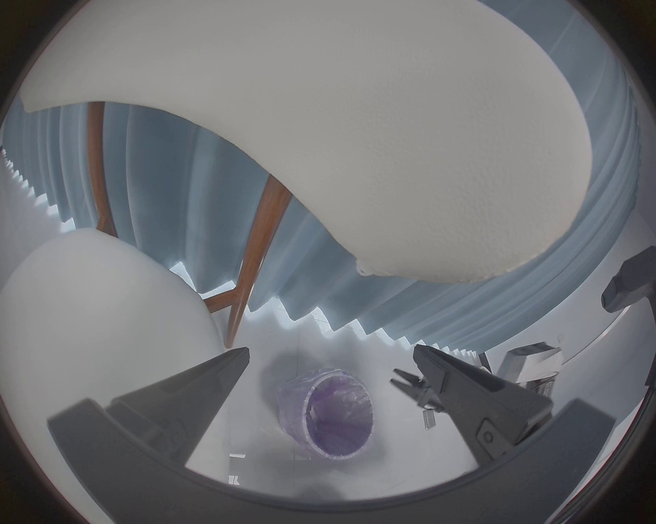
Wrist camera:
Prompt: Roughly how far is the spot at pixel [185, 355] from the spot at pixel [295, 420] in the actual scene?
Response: 0.318 metres

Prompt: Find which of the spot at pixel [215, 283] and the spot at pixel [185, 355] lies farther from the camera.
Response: The spot at pixel [215, 283]

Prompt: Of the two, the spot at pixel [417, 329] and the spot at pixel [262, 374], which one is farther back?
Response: The spot at pixel [417, 329]

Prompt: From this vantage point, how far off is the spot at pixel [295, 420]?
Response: 0.318 metres

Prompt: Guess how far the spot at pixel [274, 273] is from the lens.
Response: 0.496 metres

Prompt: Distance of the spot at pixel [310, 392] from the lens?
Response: 0.360 metres

